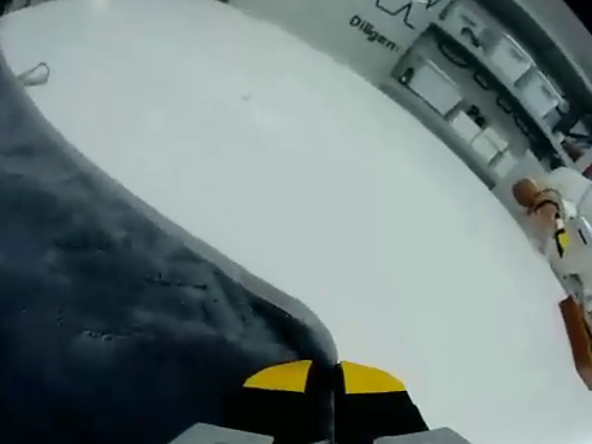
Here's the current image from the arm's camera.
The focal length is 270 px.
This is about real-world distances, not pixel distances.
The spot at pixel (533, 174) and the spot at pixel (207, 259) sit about 59 inches from each other.
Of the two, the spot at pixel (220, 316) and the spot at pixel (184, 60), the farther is the spot at pixel (184, 60).
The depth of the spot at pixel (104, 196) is 5 inches.
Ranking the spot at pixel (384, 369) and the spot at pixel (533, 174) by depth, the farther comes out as the spot at pixel (533, 174).
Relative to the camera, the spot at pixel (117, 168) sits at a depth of 5 inches.
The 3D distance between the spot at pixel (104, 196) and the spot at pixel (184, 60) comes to 9 inches.
